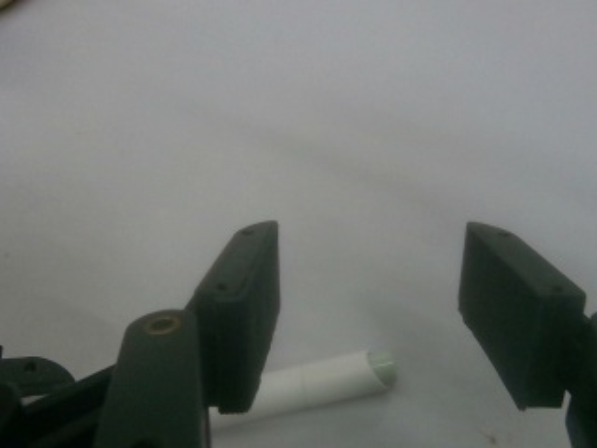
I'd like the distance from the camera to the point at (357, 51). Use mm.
198
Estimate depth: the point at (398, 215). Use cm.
15.5
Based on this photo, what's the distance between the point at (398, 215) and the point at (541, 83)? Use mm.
97
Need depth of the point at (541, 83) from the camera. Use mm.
175
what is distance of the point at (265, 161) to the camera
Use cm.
17.4
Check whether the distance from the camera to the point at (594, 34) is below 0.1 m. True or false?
False.
